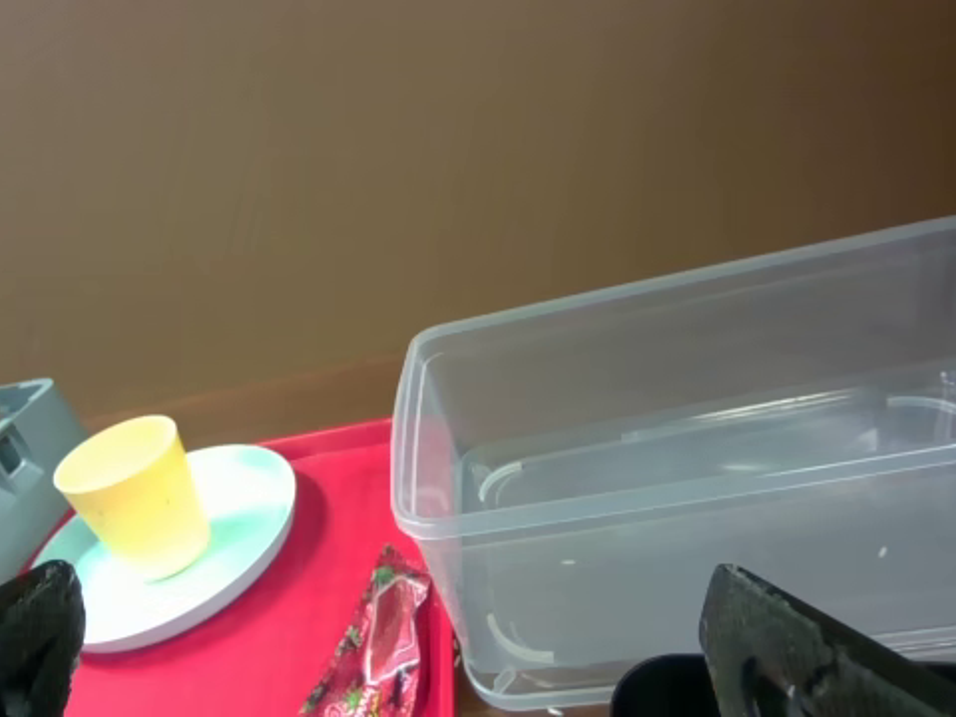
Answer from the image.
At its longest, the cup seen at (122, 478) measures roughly 4.0 inches.
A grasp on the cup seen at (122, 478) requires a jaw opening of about 2.6 inches.
